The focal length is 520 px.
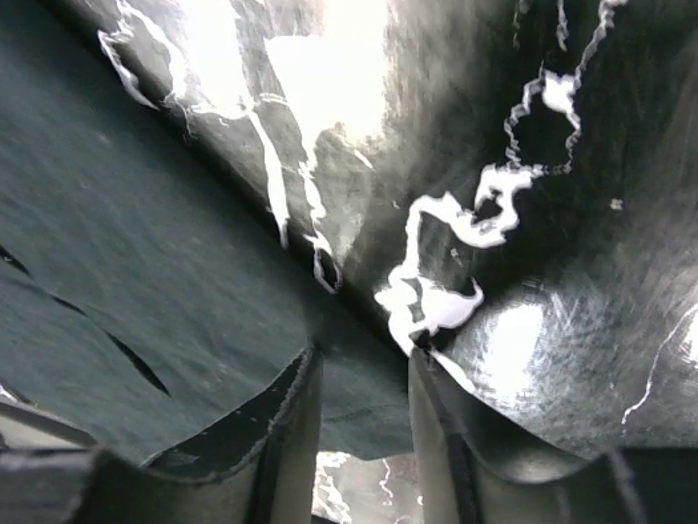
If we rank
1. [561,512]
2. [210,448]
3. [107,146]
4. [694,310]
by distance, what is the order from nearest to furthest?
[561,512] → [210,448] → [694,310] → [107,146]

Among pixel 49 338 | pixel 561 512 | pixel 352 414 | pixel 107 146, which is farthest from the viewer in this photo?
pixel 49 338

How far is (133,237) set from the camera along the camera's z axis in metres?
0.154

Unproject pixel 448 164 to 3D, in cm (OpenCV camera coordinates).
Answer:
(1.9, -1.9, 10.1)

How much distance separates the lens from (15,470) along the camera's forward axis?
3.4 centimetres

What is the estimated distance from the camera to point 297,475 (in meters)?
0.093

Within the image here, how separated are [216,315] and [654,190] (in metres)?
0.127

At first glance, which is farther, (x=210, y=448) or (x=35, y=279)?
(x=35, y=279)

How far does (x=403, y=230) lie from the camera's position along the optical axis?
0.117 m

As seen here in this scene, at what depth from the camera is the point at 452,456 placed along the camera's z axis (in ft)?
0.239

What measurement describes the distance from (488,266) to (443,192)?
0.021 metres

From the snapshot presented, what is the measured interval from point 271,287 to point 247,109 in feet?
0.173

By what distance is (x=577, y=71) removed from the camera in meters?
0.081

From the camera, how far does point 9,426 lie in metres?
0.400

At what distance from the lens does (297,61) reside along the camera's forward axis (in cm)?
9.9

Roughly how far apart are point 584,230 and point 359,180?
47 millimetres

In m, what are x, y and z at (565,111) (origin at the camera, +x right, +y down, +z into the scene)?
(0.036, -0.025, 0.086)

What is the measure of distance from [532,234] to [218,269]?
0.086 m

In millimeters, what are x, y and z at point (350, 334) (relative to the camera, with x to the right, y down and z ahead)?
(0, 21, 149)

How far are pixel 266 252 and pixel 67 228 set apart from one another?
2.80 inches

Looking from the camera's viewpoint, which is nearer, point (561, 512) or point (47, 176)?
point (561, 512)

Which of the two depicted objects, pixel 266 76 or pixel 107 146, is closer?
pixel 266 76

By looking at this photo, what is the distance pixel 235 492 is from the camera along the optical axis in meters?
0.053
